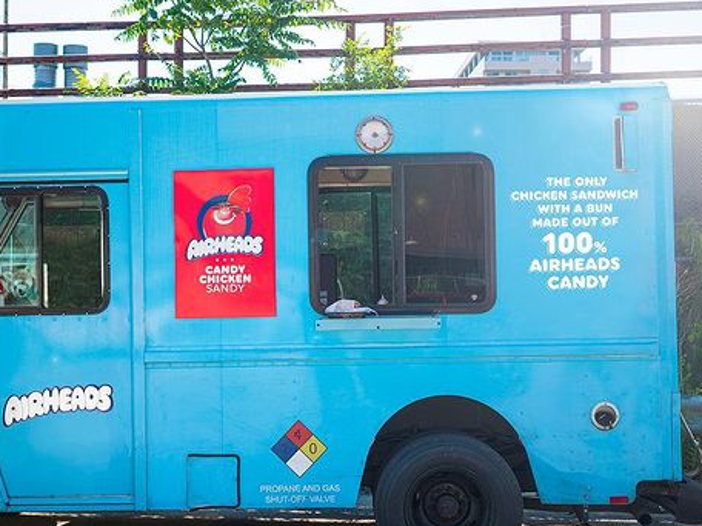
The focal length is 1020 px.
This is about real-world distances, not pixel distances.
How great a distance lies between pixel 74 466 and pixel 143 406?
587mm

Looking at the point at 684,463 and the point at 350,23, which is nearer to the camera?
the point at 684,463

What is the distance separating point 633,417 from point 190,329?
2779 millimetres

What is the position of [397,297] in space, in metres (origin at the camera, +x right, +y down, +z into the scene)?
(0.29, 0.22, 6.36)

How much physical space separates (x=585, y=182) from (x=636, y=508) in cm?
204

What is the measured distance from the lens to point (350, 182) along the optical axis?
639cm

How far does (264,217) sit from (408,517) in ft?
6.71

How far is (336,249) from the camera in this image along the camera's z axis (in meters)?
6.36

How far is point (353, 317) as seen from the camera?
6333mm

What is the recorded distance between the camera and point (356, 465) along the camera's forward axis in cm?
632

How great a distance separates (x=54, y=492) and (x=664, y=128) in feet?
14.5

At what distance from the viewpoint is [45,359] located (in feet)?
20.7

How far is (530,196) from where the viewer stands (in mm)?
6392

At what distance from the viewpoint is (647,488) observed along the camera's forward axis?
6.37 m

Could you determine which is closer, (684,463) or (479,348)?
(479,348)

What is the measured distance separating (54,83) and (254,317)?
1199 cm

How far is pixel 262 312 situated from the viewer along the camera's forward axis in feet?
20.8

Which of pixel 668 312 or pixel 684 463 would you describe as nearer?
pixel 668 312

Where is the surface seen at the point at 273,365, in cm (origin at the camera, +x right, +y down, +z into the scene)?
(-49, 64, 632)

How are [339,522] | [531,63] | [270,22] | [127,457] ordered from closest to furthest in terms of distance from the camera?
[127,457] < [339,522] < [270,22] < [531,63]

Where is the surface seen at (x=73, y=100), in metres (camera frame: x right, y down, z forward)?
(-1.78, -1.04, 6.42)

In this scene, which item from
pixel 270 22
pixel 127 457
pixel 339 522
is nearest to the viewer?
pixel 127 457

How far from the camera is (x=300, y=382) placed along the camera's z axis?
6318mm
